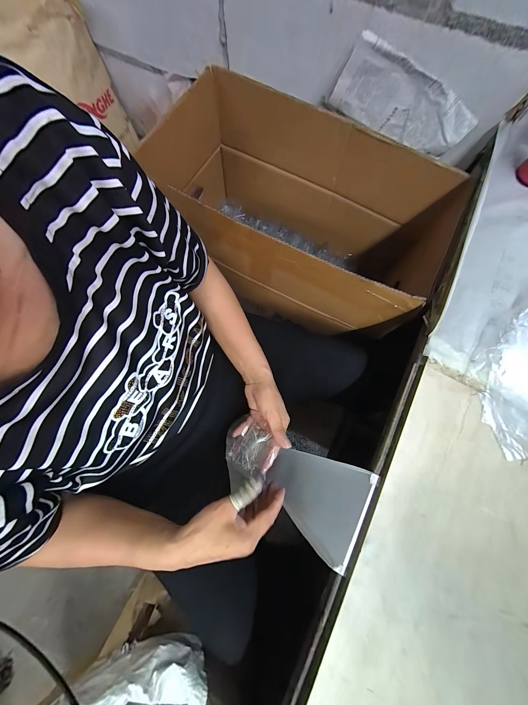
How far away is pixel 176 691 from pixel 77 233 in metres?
0.597

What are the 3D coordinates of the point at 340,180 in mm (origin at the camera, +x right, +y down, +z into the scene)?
(199, -448, 623)

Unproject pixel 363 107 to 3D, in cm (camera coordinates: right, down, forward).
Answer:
(21.3, -52.2, 50.9)

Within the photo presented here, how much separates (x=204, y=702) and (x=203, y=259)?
0.631 meters

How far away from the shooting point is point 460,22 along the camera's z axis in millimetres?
441

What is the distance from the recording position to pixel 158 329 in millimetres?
265

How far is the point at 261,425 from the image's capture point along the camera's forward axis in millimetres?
411

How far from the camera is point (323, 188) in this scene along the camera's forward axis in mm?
653

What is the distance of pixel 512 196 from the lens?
1.465 ft

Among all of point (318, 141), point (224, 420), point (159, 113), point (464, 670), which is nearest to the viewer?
point (464, 670)

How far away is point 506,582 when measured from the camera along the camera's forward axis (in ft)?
0.893

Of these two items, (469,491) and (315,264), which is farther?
(315,264)

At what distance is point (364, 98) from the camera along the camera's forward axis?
19.49 inches

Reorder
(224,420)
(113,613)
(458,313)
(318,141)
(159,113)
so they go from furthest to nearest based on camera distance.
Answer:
(113,613) → (159,113) → (318,141) → (224,420) → (458,313)

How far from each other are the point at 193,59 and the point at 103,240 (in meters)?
0.731

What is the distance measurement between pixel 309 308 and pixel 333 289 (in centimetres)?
11.0

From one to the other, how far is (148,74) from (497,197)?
910 mm

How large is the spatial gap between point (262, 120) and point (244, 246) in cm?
34.7

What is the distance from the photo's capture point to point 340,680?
9.68 inches

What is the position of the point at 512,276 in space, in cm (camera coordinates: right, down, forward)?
(39.7, -12.2, 38.1)

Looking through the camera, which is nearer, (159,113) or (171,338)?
(171,338)

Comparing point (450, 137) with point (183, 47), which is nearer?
point (450, 137)

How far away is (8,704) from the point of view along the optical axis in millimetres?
812
